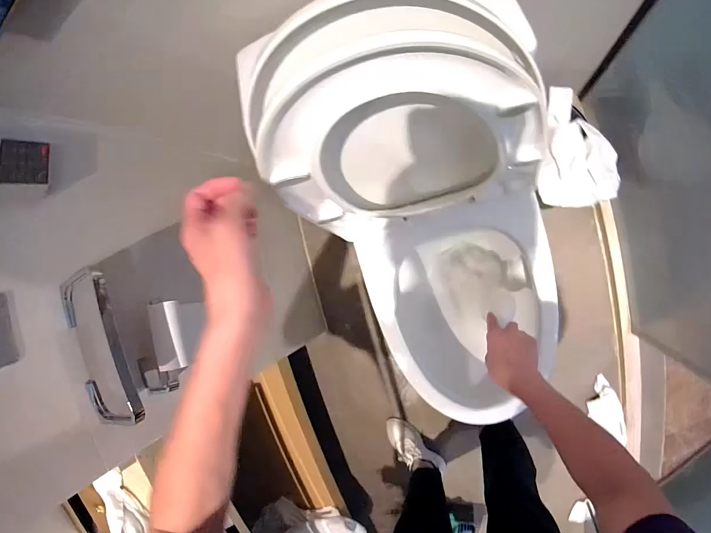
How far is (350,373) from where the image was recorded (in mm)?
1163

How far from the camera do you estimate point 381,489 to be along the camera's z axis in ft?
3.790

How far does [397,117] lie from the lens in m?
0.385

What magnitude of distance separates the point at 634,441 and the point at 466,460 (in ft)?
2.154

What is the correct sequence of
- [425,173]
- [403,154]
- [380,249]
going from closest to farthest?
[403,154] → [425,173] → [380,249]

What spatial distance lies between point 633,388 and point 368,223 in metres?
1.003

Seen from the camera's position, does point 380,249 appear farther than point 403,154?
Yes

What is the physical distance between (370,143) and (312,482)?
0.950 metres

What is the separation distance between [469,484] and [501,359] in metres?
0.952

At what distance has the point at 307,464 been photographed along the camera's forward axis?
92.0 cm

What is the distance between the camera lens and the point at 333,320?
1.475m

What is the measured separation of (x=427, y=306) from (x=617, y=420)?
0.811m

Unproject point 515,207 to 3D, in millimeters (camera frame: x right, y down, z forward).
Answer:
(289, -113, 596)

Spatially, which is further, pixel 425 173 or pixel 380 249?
pixel 380 249

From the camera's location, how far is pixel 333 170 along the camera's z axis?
0.484 metres

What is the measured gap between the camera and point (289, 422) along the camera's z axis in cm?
91.8

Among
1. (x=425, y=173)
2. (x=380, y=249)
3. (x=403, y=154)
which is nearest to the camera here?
(x=403, y=154)

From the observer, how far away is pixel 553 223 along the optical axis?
0.999m

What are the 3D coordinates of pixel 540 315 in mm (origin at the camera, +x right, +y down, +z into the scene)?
(361, 95, 624)

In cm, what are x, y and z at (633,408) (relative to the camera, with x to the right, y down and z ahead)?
(91.0, 47.4, 84.3)

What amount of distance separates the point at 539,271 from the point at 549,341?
14.5 centimetres

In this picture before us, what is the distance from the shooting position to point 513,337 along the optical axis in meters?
0.520
